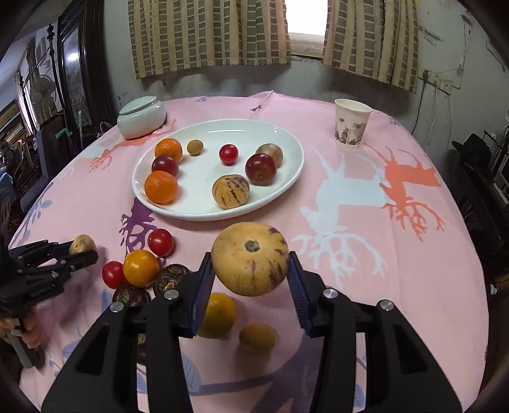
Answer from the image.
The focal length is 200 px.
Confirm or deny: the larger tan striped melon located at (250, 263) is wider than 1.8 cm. Yes
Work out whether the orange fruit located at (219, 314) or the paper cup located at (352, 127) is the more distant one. paper cup
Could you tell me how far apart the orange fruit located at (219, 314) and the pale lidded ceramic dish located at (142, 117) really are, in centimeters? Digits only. 46
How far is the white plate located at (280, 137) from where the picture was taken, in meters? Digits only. 0.31
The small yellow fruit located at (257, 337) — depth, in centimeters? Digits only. 12
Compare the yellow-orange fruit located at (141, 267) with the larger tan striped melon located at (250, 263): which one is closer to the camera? larger tan striped melon
